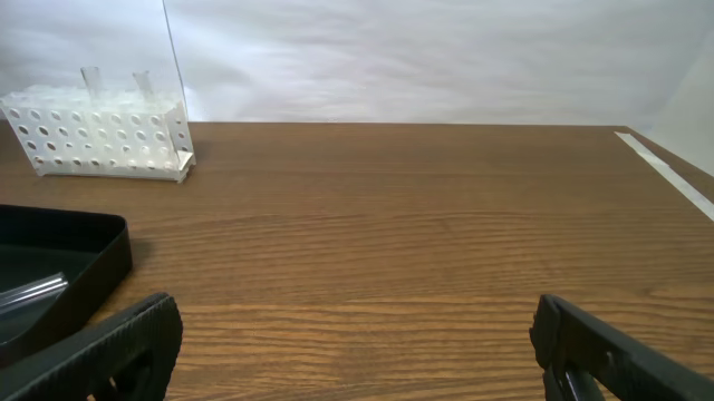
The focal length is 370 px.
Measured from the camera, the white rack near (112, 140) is 16.3 in away.
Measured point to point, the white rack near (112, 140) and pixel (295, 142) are 9.2 in apart.
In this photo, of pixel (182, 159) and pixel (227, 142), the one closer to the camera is pixel (182, 159).
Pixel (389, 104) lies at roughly 23.9 in from the camera.
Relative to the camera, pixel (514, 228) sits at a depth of 15.9 in.
